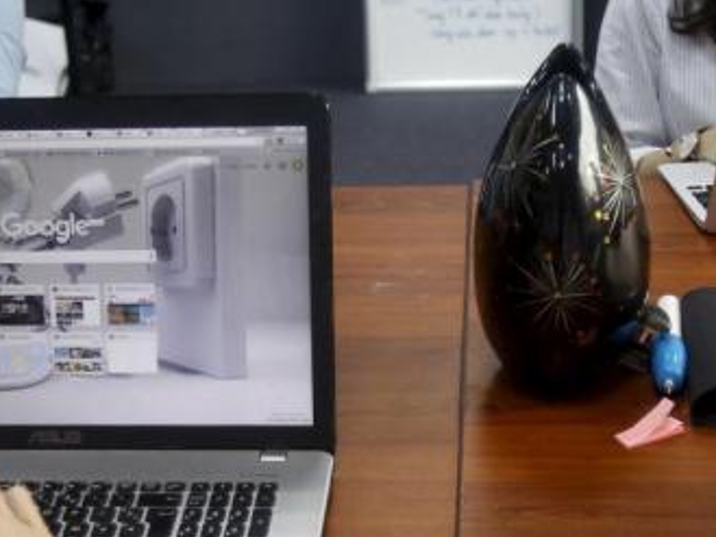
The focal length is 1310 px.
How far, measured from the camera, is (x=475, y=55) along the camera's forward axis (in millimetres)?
4059

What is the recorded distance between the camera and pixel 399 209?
1.64 metres

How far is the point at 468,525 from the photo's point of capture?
1051 millimetres

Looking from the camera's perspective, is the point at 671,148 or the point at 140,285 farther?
the point at 671,148

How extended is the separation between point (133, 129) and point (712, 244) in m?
0.76

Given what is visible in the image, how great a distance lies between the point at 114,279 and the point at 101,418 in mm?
119

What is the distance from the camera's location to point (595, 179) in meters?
1.17

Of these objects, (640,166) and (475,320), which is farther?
(640,166)

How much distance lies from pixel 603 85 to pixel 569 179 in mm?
962

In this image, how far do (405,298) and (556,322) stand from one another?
274 millimetres

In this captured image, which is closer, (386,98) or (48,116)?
(48,116)

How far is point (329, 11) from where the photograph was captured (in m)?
4.05

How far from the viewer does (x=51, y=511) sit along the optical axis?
103 centimetres

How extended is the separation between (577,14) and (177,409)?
3.17 m

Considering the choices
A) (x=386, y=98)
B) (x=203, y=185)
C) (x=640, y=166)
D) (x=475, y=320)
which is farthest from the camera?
(x=386, y=98)

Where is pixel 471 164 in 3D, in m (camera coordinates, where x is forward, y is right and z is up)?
(3.61, 0.31, 0.29)

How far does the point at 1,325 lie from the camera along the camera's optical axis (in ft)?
3.56

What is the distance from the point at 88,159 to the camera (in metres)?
1.05

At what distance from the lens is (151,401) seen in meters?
1.08

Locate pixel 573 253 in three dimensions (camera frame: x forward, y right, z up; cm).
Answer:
(117, 19, 1)

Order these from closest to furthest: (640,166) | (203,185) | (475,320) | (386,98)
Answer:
(203,185) → (475,320) → (640,166) → (386,98)

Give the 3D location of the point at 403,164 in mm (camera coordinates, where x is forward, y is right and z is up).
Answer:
(3629, 126, 289)

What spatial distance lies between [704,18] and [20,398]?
128cm
